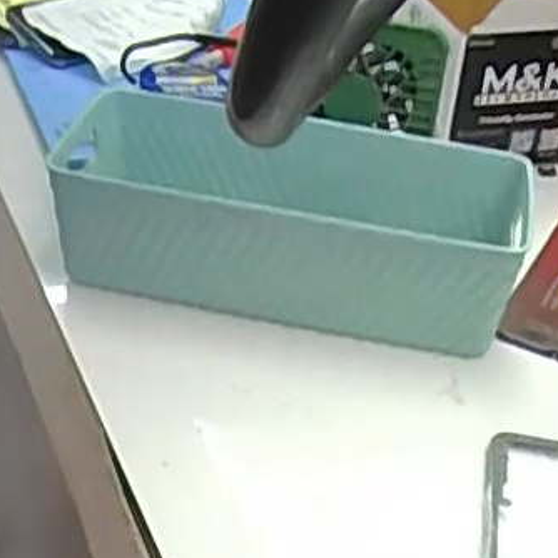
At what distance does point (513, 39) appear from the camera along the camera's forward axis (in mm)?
623

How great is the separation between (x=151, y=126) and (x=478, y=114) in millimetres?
220

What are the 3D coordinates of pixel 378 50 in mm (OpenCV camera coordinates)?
(56, -129, 580)

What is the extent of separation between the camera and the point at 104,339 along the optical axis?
1.743 feet

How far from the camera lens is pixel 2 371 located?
106.4 centimetres

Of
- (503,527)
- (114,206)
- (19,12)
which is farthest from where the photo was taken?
(19,12)

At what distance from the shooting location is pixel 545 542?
0.41m

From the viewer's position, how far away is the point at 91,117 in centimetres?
57.2

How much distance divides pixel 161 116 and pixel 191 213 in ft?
0.34

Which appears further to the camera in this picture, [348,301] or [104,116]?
[104,116]

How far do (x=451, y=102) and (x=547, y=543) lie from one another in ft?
1.12

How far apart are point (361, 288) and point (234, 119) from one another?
10.36 inches

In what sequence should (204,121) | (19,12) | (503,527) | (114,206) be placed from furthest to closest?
1. (19,12)
2. (204,121)
3. (114,206)
4. (503,527)

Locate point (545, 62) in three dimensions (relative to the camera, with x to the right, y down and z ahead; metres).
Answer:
(0.168, -0.135, 0.644)

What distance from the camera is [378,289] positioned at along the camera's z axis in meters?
0.50

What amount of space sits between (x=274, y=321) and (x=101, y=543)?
0.496 feet

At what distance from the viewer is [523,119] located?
0.67 metres

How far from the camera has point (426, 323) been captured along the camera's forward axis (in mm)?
505

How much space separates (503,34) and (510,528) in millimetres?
323

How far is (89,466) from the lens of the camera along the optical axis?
53.5 centimetres

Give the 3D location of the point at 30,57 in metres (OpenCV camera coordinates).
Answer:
(-0.176, -0.156, 0.725)

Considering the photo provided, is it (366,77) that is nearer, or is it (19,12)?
(366,77)

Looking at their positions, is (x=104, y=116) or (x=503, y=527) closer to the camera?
(x=503, y=527)
